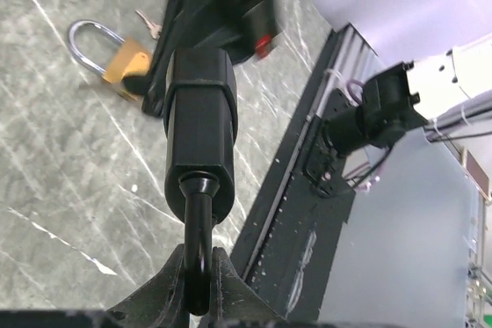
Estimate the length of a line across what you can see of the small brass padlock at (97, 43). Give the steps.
True size ~ 8.3 cm
Endpoints: (72, 24), (136, 74)
Apparent size = sqrt((136 - 72)**2 + (74 - 24)**2) = 81 px
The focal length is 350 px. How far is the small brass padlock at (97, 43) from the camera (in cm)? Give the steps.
Depth = focal length * true size / apparent size = 350 * 8.3 / 81 = 35.9 cm
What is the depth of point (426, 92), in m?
0.408
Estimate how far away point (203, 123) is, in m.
0.116
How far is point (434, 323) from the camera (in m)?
0.611
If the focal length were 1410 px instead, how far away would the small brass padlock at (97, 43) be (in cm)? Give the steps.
Depth = focal length * true size / apparent size = 1410 * 8.3 / 81 = 144.5 cm
